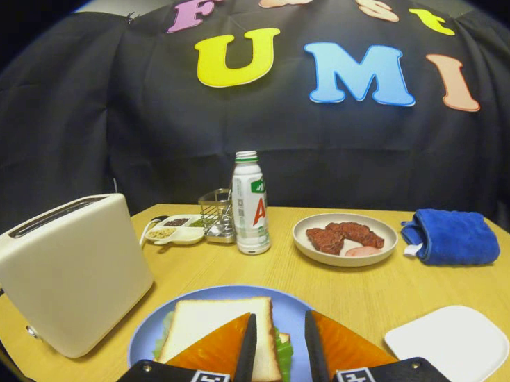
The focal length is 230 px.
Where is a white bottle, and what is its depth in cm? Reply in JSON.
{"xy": [248, 184], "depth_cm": 37.2}
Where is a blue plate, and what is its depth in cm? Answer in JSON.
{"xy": [288, 308], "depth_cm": 26.7}
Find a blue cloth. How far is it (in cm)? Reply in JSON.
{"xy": [455, 236], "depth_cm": 34.3}
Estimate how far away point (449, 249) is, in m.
0.337
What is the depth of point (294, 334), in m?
0.232
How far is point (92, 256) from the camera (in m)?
0.187
